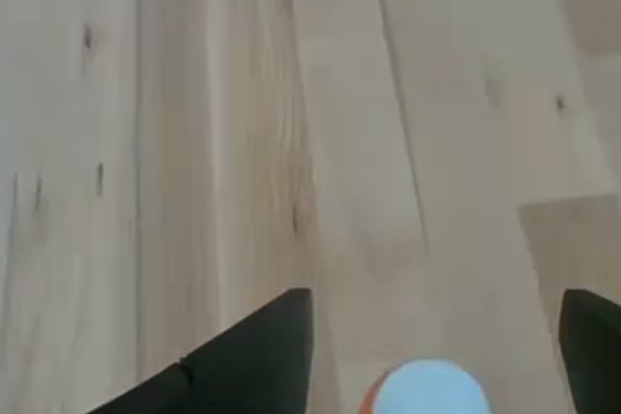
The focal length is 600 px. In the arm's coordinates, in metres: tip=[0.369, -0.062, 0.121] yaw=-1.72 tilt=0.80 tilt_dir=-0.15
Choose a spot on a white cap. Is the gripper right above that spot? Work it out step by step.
White cap: at (431, 407)
Going straight down, the gripper lands at: (440, 350)
Offset right in the image ≈ -0.002 m
Offset up in the image ≈ -0.012 m
Image right, in the arm's axes = (cos(yaw), sin(yaw)) = (cos(-1.72), sin(-1.72)) = (-0.149, -0.989)
Image up, in the arm's axes = (-sin(yaw), cos(yaw)) = (0.989, -0.149)
Move = offset right × image right + offset up × image up = -0.002 × (-0.149, -0.989) + (-0.012) × (0.989, -0.149) = (-0.012, 0.004) m
Goal = tip + move = (0.369, -0.062) + (-0.012, 0.004) = (0.357, -0.058) m
Distance to move = √((-0.012)² + 0.004²) = 0.013 m
Lined up (within 0.02 m)? 0.013 < 0.02, so yes
